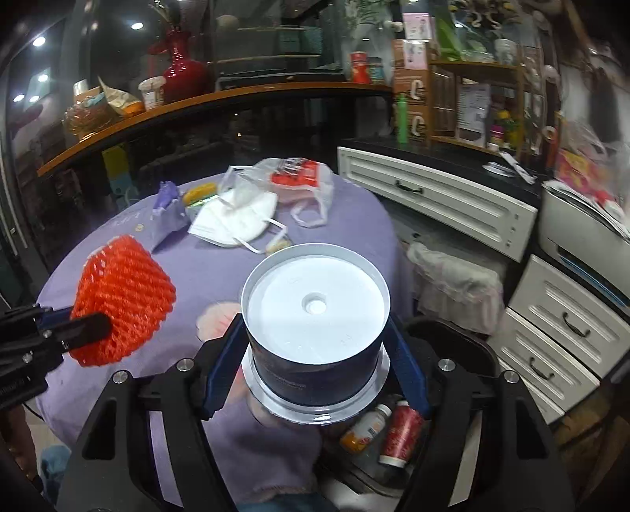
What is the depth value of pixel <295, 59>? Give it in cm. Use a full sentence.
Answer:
From where the picture was taken, pixel <295, 59> is about 92.3 cm away.
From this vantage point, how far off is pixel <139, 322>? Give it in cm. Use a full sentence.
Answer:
The depth of pixel <139, 322> is 11.1 cm.
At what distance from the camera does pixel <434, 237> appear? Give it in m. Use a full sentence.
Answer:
The range from the camera to pixel <434, 237> is 0.781 m.
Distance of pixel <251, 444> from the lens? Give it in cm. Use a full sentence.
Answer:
From the viewpoint of this photo, pixel <251, 444> is 12.4 cm away.
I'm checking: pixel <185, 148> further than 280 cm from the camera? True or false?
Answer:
false
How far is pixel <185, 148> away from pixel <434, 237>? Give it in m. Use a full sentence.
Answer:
The distance of pixel <185, 148> from pixel <434, 237> is about 1.841 m.
